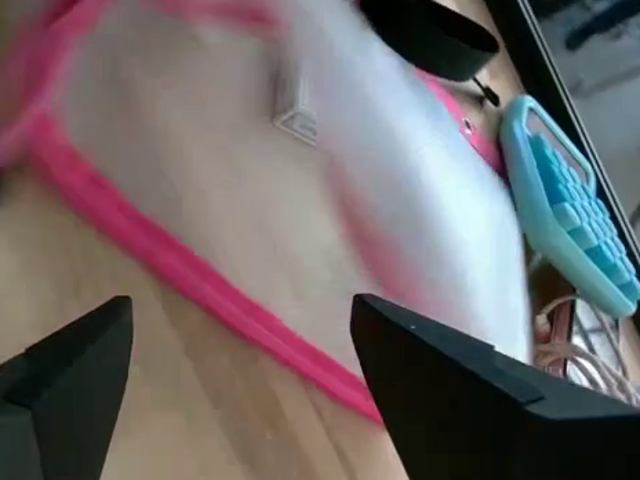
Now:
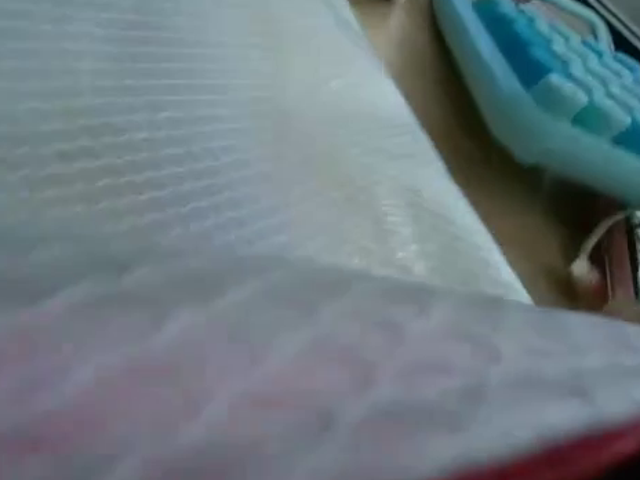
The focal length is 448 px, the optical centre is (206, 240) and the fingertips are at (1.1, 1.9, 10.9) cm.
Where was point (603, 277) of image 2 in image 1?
[551, 329]
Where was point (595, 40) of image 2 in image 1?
[588, 186]
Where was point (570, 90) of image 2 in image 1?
[573, 214]
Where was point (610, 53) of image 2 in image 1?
[594, 197]
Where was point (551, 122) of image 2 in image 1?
[558, 228]
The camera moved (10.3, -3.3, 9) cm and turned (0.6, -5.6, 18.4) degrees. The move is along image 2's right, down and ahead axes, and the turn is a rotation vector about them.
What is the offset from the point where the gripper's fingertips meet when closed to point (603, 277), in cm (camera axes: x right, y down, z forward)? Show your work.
Match in image 1: (551, 329)
Lens distortion: small
Without the rotation = (551, 329) rotated by (-0.6, 5.6, -18.4) degrees = (639, 211)
Parallax in y = 211 - 277 = -66 px
Pixels from centre = 211 - 240 = -29 px
Depth = (focal length * move down - pixels from centre * move ahead) / parallax = (448 * (-3.3) - (-29) * 9) / (-66) = (-1478.4 - (-261)) / (-66) = -1217.4 / (-66) = 18.4 cm
Right of the camera ~ 16.5 cm
Down from the camera ~ 1.6 cm
From the fingertips = (right, down, depth) - fingertips = (16.5, 1.6, 18.4) - (1.1, 1.9, 10.9) = (15.4, -0.3, 7.5) cm
Between the fingers? no
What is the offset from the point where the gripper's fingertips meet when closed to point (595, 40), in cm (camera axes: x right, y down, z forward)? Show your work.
Match in image 1: (588, 186)
Lens distortion: small, but the shift is too small to rely on once the turn is undone
Depth ~ 22.0 cm
Right of the camera ~ 19.3 cm
Down from the camera ~ -9.9 cm
From the fingertips = (right, down, depth) - fingertips = (19.3, -9.9, 22.0) - (1.1, 1.9, 10.9) = (18.2, -11.8, 11.1) cm
Between the fingers? no
